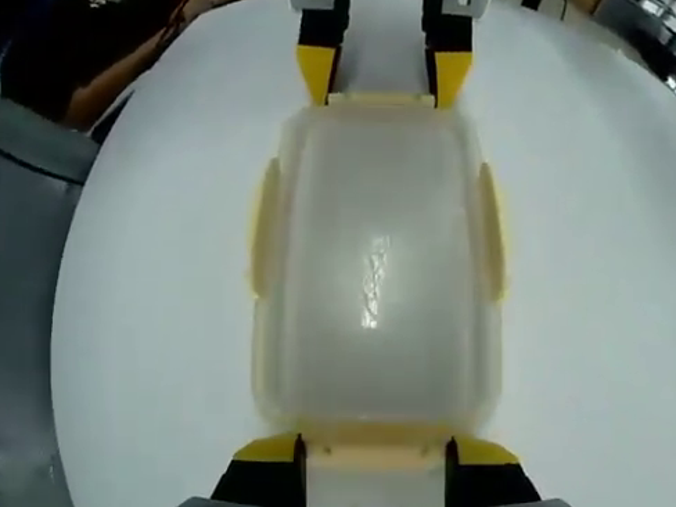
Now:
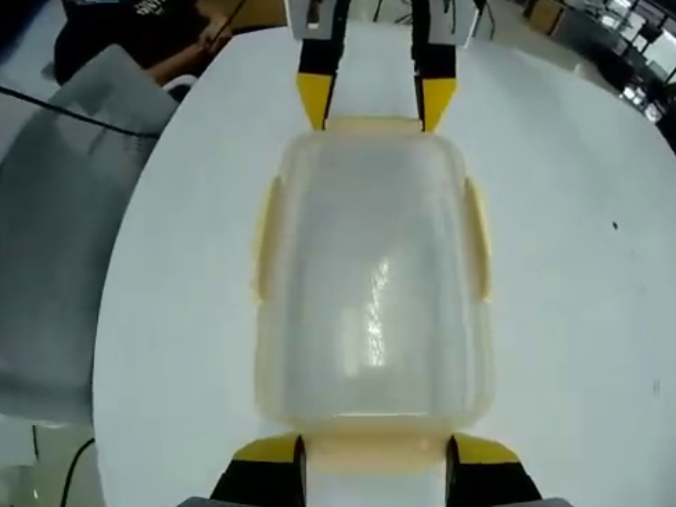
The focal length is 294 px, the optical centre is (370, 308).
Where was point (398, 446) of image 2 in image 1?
moved
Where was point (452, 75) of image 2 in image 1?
moved
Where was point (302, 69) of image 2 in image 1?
moved
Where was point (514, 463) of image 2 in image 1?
on the gripper
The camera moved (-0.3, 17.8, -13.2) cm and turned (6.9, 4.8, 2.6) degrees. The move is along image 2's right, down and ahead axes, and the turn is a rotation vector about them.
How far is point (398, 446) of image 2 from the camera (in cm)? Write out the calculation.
Match in image 1: it moved, so can't triangulate
Estimated depth ≈ 11.5 cm
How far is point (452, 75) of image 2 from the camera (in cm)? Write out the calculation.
Match in image 1: it moved, so can't triangulate
Estimated depth ≈ 12.6 cm
